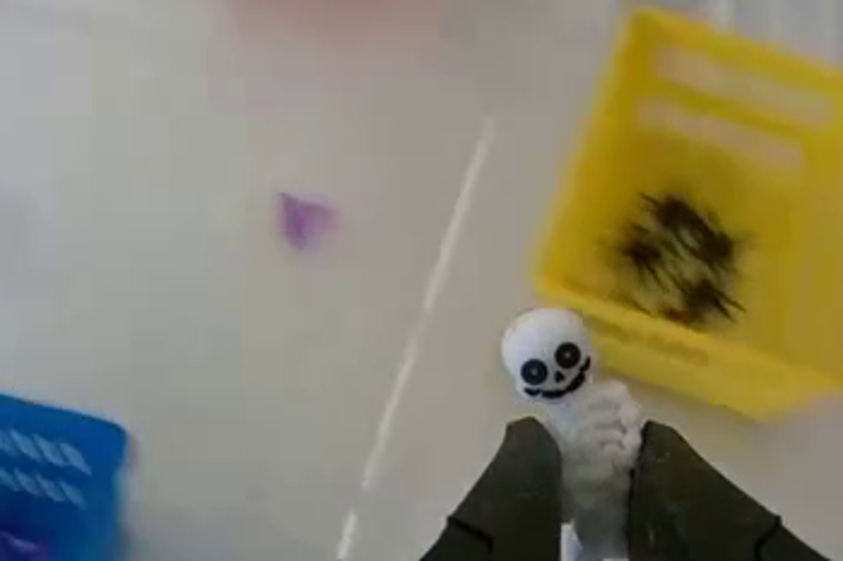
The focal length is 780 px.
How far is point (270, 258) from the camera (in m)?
0.301
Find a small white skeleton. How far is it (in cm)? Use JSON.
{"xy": [593, 417], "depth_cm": 10.2}
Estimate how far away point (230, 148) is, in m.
0.325
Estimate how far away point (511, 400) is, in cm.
28.5
